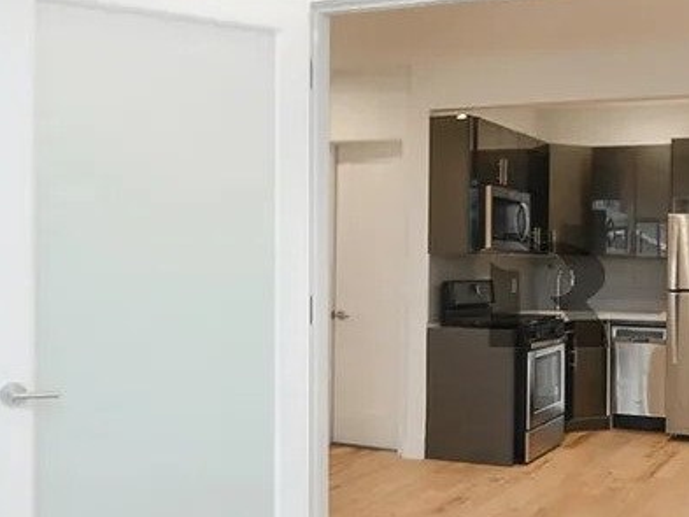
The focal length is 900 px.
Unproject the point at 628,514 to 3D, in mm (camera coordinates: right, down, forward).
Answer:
(1484, 1351, 4517)

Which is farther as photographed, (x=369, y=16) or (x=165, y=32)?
(x=369, y=16)

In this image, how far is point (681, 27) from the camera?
4996mm

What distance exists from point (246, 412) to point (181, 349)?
11.2 inches

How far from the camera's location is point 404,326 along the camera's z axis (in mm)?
6210

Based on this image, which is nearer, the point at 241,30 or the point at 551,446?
the point at 241,30

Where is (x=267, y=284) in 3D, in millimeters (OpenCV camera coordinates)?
(-227, 88, 3025)

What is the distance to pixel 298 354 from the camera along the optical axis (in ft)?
10.0

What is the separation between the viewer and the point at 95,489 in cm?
285

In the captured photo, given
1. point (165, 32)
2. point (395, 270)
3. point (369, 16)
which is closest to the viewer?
point (165, 32)

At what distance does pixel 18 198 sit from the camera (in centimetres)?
275

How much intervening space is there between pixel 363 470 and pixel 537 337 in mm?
1435

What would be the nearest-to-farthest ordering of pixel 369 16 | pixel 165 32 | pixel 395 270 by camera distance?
pixel 165 32, pixel 369 16, pixel 395 270

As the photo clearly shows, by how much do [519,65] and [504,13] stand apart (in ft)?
3.36

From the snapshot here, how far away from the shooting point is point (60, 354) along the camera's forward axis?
2808 mm

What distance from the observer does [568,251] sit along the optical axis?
7121mm

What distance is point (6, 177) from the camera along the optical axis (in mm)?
2734

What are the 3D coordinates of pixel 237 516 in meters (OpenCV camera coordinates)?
(-0.32, 0.82, 2.97)

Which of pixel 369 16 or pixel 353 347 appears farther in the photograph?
pixel 353 347

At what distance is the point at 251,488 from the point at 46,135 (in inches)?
47.7

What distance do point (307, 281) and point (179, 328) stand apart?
0.42m

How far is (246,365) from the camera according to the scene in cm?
300

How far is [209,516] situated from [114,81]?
1343mm
